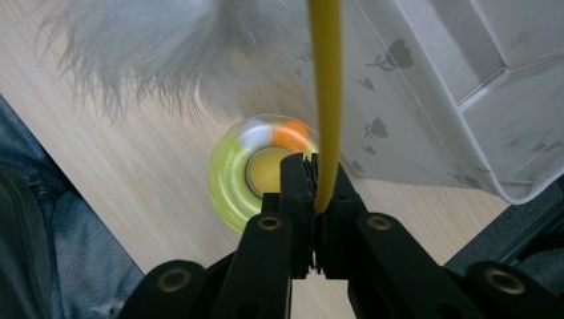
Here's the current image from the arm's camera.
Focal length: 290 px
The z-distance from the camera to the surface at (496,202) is 40 cm.
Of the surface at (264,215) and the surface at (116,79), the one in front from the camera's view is the surface at (264,215).
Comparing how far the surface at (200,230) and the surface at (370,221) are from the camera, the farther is the surface at (200,230).
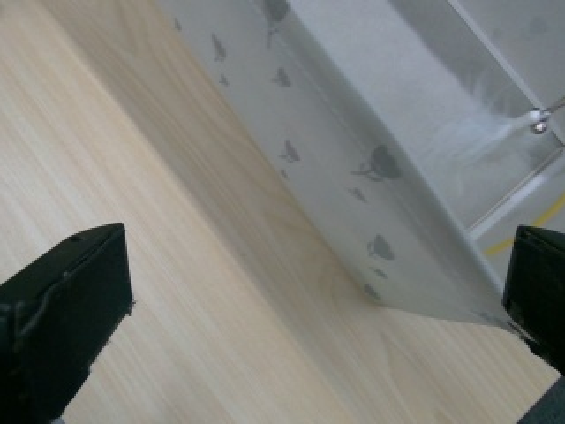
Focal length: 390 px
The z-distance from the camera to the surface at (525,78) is 41 cm.
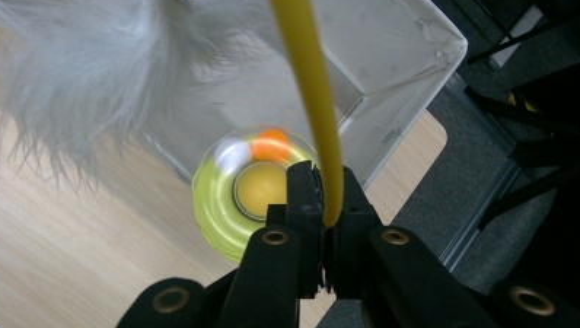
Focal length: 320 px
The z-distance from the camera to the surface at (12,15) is 37 cm.
